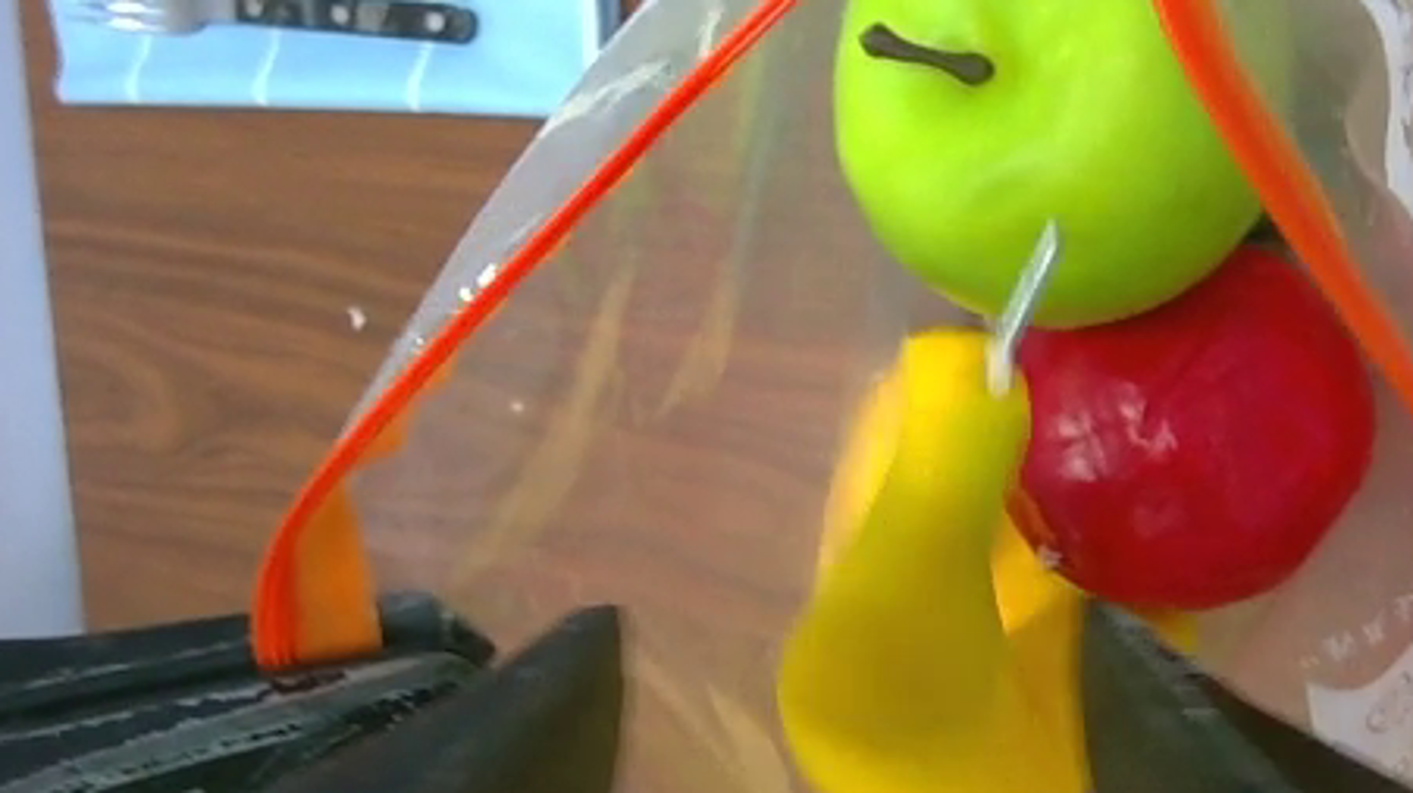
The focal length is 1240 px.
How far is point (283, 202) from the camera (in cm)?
48.8
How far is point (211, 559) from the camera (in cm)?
56.5
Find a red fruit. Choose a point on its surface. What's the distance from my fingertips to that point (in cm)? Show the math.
Where the fingertips would meet: pixel (846, 632), depth ≈ 14.9 cm
Red fruit: pixel (1204, 424), depth ≈ 21.5 cm
Ahead = object depth - fingertip depth = 21.5 - 14.9 = 6.6 cm
Right of the fingertips ≈ 6.2 cm
Down from the fingertips ≈ -2.8 cm
Straight-line distance = sqrt(ahead^2 + right^2 + down^2) = sqrt(6.6^2 + 6.2^2 + (-2.8)^2) = 9.5 cm
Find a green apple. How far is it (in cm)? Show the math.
Pixel: (1010, 86)
Edge pixels: (854, 187), (1163, 41)
Size in pixels = sqrt((1163 - 854)^2 + (187 - 41)^2) = 342 px
Physical size ≈ 5.3 cm
Depth = focal length * physical size / size in pixels = 1240 * 5.3 / 342 = 19.2 cm
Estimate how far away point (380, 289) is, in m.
0.472
